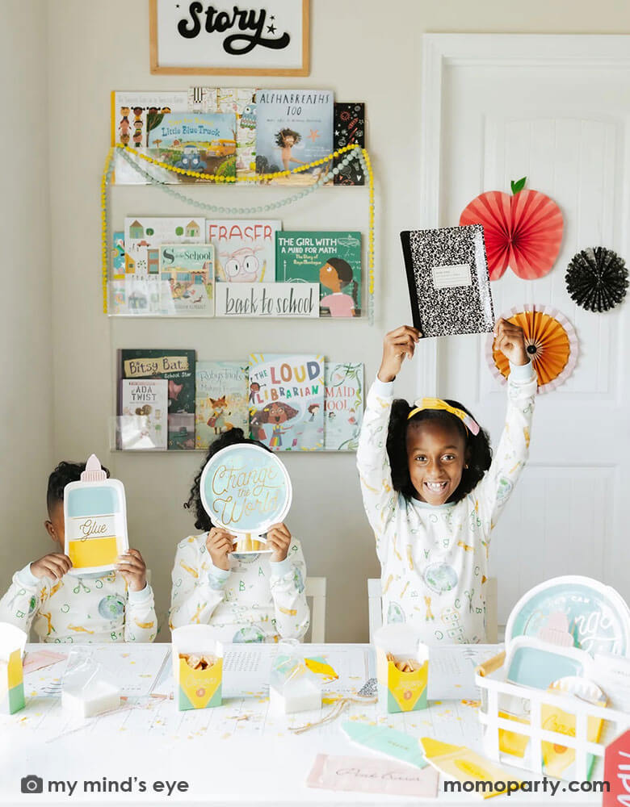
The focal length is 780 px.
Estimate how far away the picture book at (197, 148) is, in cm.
257.6
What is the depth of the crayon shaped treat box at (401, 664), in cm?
135.1
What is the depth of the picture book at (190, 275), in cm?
261.5
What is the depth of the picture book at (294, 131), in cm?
257.2
